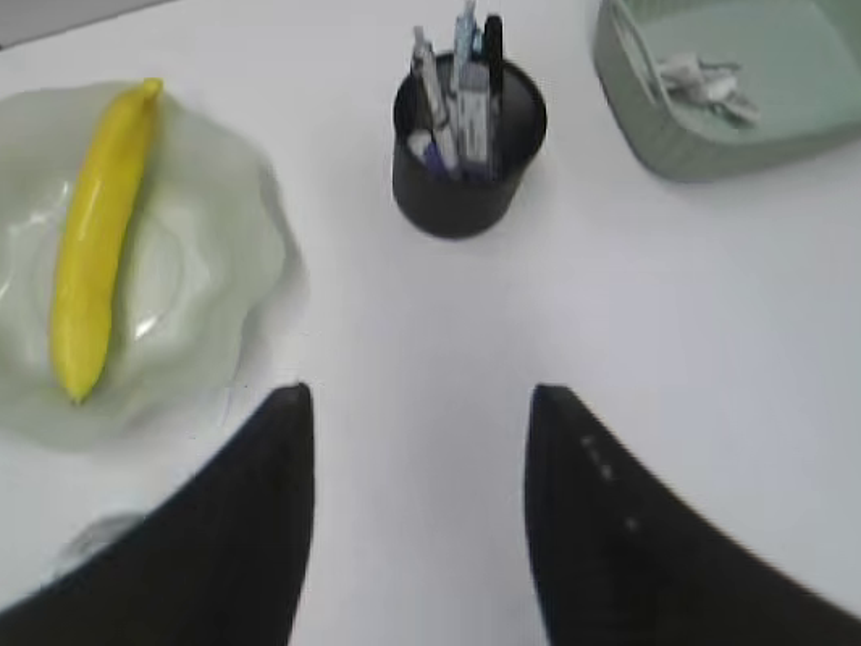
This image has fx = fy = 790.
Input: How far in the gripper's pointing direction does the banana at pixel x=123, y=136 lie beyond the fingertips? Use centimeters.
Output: 33.1 centimeters
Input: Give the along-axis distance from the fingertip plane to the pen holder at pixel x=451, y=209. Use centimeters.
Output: 31.8 centimeters
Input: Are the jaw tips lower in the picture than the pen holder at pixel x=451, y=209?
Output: Yes
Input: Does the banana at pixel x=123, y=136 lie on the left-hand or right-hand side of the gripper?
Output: Left
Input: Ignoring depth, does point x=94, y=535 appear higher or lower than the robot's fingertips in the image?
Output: Lower
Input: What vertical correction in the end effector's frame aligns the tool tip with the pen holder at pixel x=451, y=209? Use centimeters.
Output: Down by 7.4 centimeters
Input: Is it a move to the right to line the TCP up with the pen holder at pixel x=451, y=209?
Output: Yes
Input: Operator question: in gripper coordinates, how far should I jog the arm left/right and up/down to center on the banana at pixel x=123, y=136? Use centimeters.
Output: Left by 16.0 centimeters; down by 3.6 centimeters
